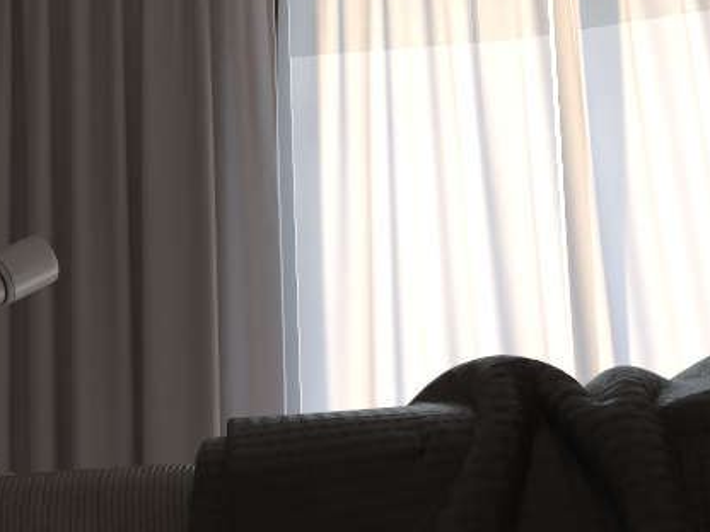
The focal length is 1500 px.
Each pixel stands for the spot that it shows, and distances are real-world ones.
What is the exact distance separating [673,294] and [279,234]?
1.07 meters

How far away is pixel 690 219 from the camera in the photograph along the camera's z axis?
4063 millimetres

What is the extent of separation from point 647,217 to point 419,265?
628 millimetres

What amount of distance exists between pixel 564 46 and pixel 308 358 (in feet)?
3.61

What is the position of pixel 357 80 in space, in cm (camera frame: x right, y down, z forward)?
(1, -49, 409)

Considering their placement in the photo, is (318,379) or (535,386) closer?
(535,386)

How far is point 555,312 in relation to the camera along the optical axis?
4.05 metres

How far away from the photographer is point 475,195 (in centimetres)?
413

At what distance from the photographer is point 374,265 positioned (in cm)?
405

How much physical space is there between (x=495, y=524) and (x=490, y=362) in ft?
0.36

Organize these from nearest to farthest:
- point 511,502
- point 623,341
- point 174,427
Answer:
point 511,502, point 174,427, point 623,341

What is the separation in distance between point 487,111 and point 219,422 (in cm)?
112

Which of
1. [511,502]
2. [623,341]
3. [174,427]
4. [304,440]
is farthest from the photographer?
[623,341]

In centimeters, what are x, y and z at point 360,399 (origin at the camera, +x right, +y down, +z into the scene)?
(2, 35, 389)

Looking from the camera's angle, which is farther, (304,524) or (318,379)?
(318,379)

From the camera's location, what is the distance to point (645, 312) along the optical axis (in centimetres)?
400

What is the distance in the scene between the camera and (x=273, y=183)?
13.2 feet

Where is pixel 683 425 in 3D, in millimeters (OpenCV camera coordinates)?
(145, 71, 660)

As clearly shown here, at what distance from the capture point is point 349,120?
13.3 ft

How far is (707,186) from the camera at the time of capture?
408 cm

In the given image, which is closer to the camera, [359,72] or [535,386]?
[535,386]

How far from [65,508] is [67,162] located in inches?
135

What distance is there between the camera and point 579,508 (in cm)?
64
